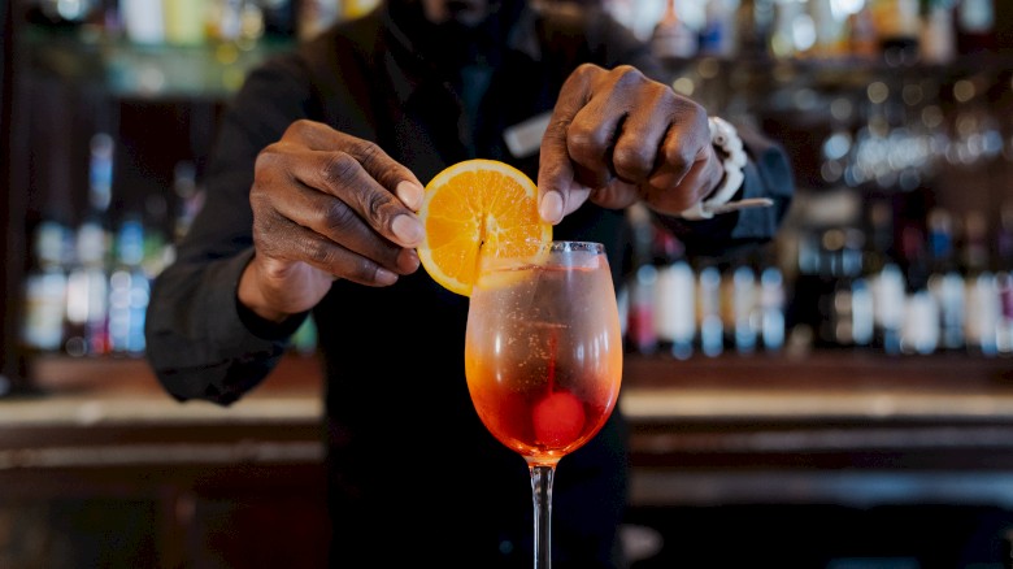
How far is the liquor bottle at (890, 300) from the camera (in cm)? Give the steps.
Edge pixels: (887, 258), (887, 353)
Actual size ≈ 28.7 cm
Size in pixels = 353 − 258 = 95 px
Focal length ≈ 860 px
Distance from the camera = focal length × actual size / size in pixels = 860 × 28.7 / 95 = 259.8 cm
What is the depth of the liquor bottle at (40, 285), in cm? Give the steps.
Edge pixels: (49, 219), (40, 351)
Actual size ≈ 37.4 cm
Size in pixels = √((49 − 40)² + (351 − 219)²) = 132 px
Distance from the camera = focal length × actual size / size in pixels = 860 × 37.4 / 132 = 243.7 cm
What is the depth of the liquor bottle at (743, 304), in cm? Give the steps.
Edge pixels: (743, 265), (747, 352)
Actual size ≈ 26.3 cm
Size in pixels = √((747 − 743)² + (352 − 265)²) = 87 px
Distance from the camera = focal length × actual size / size in pixels = 860 × 26.3 / 87 = 260.0 cm
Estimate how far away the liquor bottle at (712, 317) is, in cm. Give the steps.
Edge pixels: (708, 266), (712, 357)
Actual size ≈ 27.5 cm
Size in pixels = √((712 − 708)² + (357 − 266)²) = 91 px
Distance from the camera = focal length × actual size / size in pixels = 860 × 27.5 / 91 = 259.9 cm
